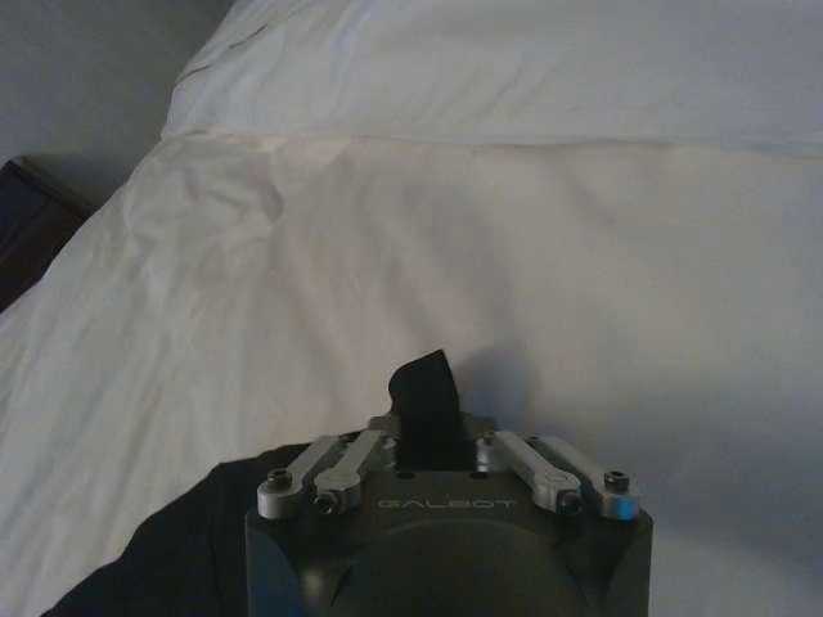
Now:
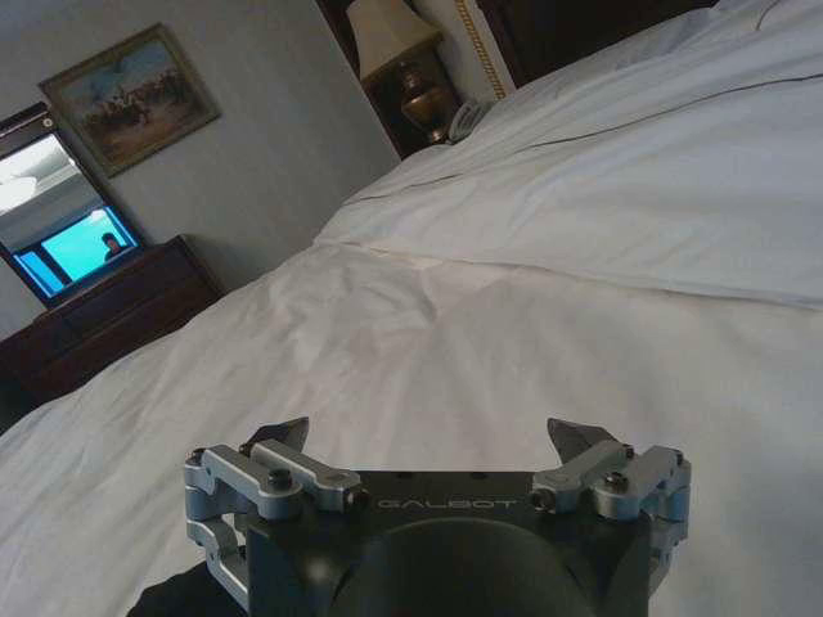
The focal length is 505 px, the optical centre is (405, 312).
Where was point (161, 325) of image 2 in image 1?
[38, 268]
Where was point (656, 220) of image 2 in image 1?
[481, 51]
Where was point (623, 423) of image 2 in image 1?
[474, 343]
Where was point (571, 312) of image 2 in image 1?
[413, 191]
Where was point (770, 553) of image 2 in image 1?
hidden
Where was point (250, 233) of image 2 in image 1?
[99, 136]
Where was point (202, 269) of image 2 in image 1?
[57, 193]
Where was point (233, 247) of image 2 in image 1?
[86, 157]
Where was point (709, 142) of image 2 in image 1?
out of view
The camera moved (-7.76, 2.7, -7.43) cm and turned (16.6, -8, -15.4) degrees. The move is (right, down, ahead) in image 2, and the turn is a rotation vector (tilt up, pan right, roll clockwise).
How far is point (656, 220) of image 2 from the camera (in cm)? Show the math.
In image 1: (481, 51)
Lens distortion: small
With the camera's turn undone = (481, 51) rotated by (-16.6, 8, 15.4) degrees = (589, 245)
Parallax in x = 589 - 656 = -67 px
Pixels from centre = 589 - 405 = 184 px
Depth = (focal length * move right - pixels from centre * move ahead) / parallax = (505 * (-7.76) - 184 * (-7.43)) / (-67) = (-3918.8 - (-1367.12)) / (-67) = -2551.68 / (-67) = 38.1 cm
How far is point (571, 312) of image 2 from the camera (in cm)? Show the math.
In image 1: (413, 191)
Lens distortion: small
With the camera's turn undone = (413, 191) rotated by (-16.6, 8, 15.4) degrees = (495, 353)
Parallax in x = 495 - 571 = -76 px
Pixels from centre = 495 - 405 = 90 px
Depth = (focal length * move right - pixels from centre * move ahead) / parallax = (505 * (-7.76) - 90 * (-7.43)) / (-76) = (-3918.8 - (-668.7)) / (-76) = -3250.1 / (-76) = 42.8 cm
